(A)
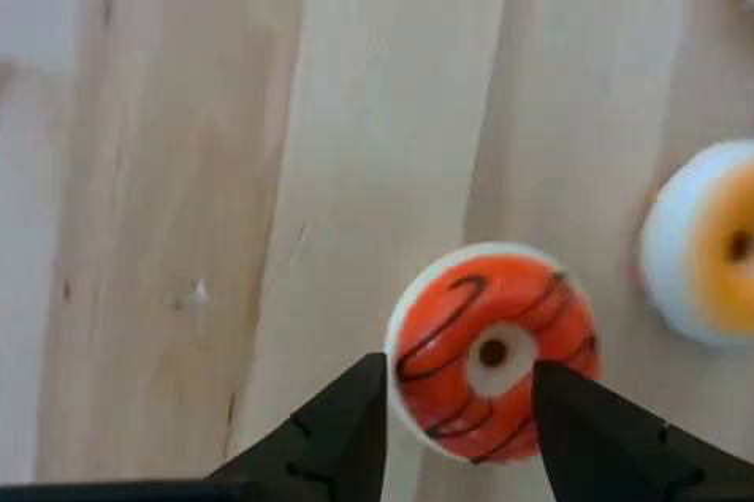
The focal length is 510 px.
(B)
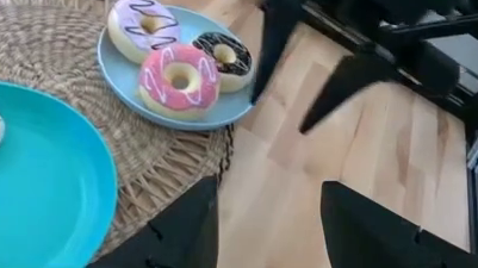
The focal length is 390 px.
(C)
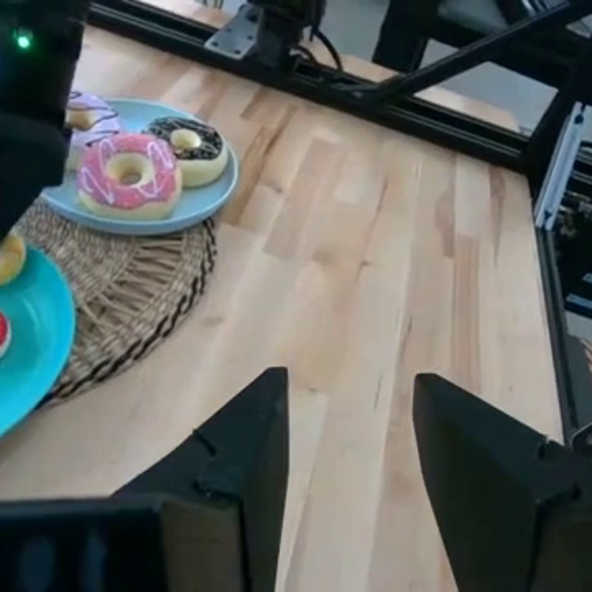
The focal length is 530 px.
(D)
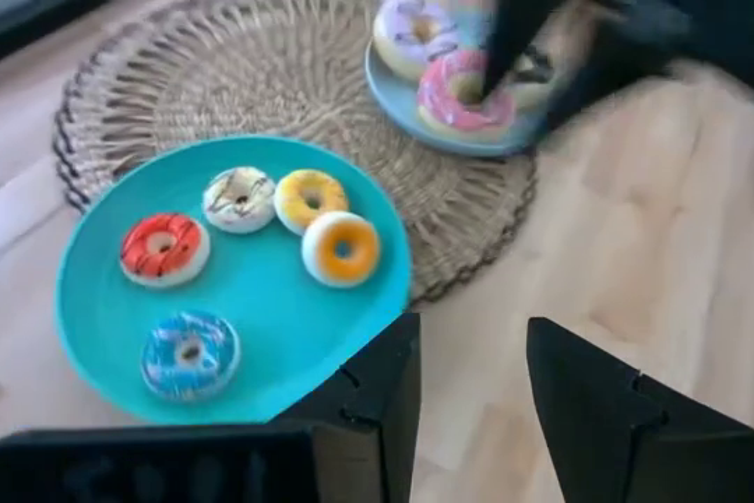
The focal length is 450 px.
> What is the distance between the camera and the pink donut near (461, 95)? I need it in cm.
37.9cm.
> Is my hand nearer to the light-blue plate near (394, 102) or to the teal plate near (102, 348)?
The teal plate.
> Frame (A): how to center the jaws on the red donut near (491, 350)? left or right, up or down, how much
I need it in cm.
Right 0.6cm, then up 0.2cm.
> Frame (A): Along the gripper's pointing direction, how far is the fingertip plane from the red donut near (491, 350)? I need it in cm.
1.0cm.
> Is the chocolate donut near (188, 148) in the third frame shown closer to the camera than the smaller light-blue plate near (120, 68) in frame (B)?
No.
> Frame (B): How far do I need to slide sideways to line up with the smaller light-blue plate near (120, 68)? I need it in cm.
Left 13.8cm.
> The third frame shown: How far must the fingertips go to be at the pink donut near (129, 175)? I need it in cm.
39.2cm.
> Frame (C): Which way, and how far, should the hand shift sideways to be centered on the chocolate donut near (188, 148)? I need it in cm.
Left 12.3cm.
